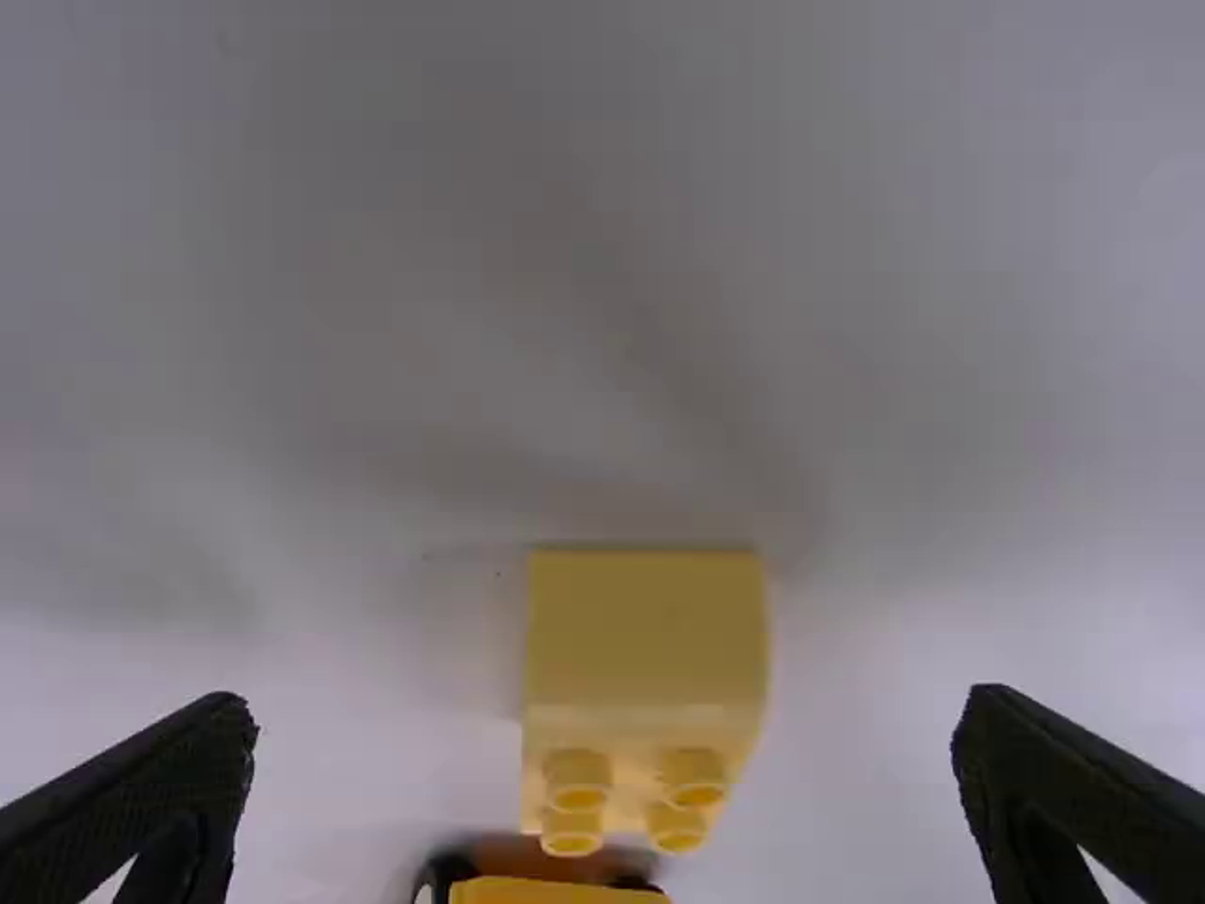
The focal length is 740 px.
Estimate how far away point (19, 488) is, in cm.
8.7
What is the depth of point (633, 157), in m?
0.07
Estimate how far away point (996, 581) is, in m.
0.11
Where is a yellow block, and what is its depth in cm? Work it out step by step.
Location: (646, 639)
Edges: (525, 701), (762, 703)
Apparent size = √((762 − 525)² + (703 − 701)²) = 237 px
Physical size ≈ 3.1 cm
Depth = focal length × physical size / apparent size = 740 × 3.1 / 237 = 9.7 cm
